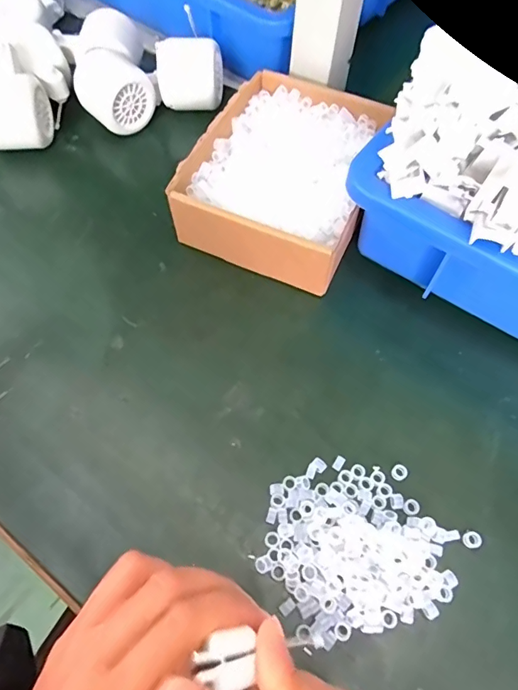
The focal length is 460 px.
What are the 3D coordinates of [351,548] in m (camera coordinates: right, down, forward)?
(0.052, 0.115, 0.261)

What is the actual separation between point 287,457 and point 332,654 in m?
0.11

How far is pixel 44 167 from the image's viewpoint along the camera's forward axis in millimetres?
427

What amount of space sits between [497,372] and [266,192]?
0.717 ft

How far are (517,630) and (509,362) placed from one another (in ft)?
0.56

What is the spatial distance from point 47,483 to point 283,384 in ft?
0.53

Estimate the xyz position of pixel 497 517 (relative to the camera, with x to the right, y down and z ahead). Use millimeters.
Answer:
(145, 105, 282)

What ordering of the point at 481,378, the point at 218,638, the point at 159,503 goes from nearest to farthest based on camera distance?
1. the point at 218,638
2. the point at 159,503
3. the point at 481,378

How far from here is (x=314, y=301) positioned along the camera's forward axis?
1.178 ft

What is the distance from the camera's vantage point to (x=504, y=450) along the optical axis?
0.996ft

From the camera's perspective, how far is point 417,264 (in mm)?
335

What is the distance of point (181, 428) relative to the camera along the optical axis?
306mm

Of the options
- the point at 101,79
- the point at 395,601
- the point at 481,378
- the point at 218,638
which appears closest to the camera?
the point at 218,638

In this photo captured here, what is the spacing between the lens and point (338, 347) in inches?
13.32

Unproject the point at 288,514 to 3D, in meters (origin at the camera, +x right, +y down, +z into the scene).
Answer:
(0.017, 0.101, 0.276)

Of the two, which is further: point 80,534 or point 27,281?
point 27,281

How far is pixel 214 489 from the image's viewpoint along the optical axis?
28.6cm

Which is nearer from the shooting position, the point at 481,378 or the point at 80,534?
the point at 80,534

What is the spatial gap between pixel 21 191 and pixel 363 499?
1.260 feet

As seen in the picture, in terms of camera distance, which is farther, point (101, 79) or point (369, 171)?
point (101, 79)

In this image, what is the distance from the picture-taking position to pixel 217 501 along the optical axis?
284 mm

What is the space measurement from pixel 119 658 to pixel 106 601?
26 mm

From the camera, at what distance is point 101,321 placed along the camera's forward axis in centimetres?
34.2
